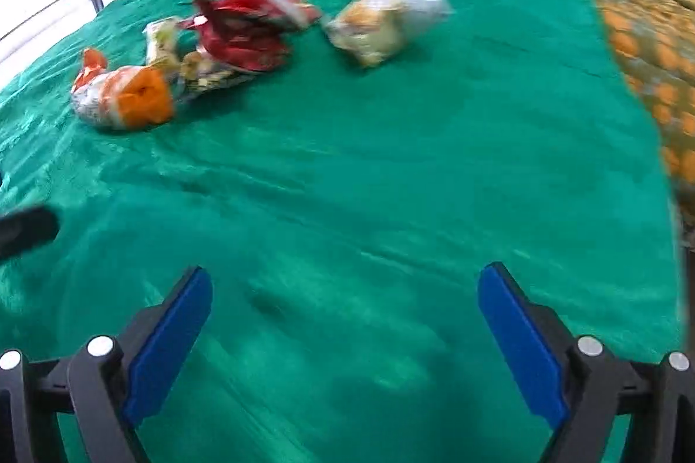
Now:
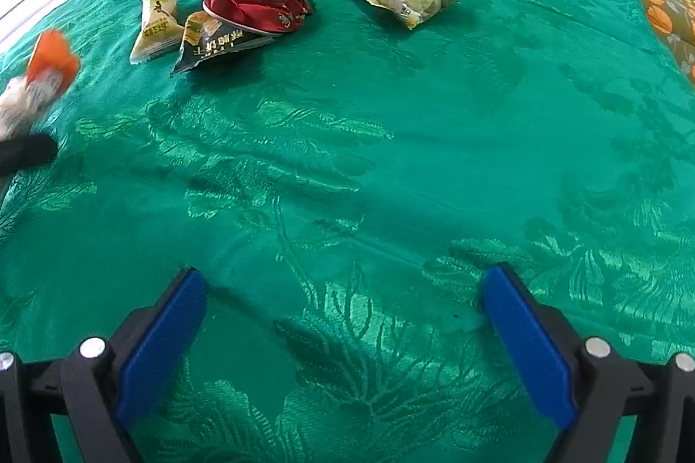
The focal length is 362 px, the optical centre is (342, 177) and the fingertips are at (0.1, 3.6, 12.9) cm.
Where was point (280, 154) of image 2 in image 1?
[258, 168]
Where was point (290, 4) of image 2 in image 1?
[270, 47]
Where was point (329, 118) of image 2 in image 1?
[298, 141]
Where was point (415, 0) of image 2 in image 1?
[377, 42]
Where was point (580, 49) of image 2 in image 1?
[528, 77]
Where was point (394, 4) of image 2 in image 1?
[358, 46]
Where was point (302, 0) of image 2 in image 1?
[280, 42]
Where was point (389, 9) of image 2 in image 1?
[353, 50]
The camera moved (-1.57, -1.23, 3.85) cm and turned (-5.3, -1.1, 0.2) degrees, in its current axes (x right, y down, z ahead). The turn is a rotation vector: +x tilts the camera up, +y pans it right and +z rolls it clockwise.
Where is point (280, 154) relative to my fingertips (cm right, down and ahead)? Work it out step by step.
Same point in image 1: (258, 168)
Lens distortion: small
With the camera's turn undone = (258, 168) rotated by (5.3, 1.1, -0.2) degrees = (265, 135)
Parallax in y = 135 − 154 = -19 px
Pixels from centre = 135 − 177 = -42 px
Depth = (focal length × move down − pixels from centre × move ahead) ÷ parallax = (362 × (-1.23) − (-42) × 3.85) ÷ (-19) = (-445.26 − (-161.7)) ÷ (-19) = -283.56 ÷ (-19) = 14.9 cm
Right of the camera = (x − centre x) × depth ÷ focal length = (280 − 342) × 14.9 ÷ 362 = -2.6 cm
Down from the camera = (y − centre y) × depth ÷ focal length = (154 − 177) × 14.9 ÷ 362 = -0.9 cm
From the fingertips = (right, down, depth) − fingertips = (-2.6, -0.9, 14.9) − (0.1, 3.6, 12.9) = (-2.7, -4.5, 2.0) cm
Between the fingers? no
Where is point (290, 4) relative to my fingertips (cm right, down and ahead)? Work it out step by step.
Same point in image 1: (270, 47)
Lens distortion: significant, but it mostly cancels in the depth
With the camera's turn undone = (270, 47) rotated by (5.3, 1.1, -0.2) degrees = (274, 9)
Parallax in x = 274 − 290 = -16 px
Pixels from centre = 274 − 342 = -68 px
Depth = (focal length × move right − pixels from centre × move ahead) ÷ parallax = (362 × (-1.57) − (-68) × 3.85) ÷ (-16) = (-568.34 − (-261.8)) ÷ (-16) = -306.54 ÷ (-16) = 19.2 cm
Right of the camera ≈ -3.0 cm
Down from the camera ≈ -10.1 cm
From the fingertips = (right, down, depth) − fingertips = (-3.0, -10.1, 19.2) − (0.1, 3.6, 12.9) = (-3.1, -13.7, 6.3) cm
Between the fingers? no
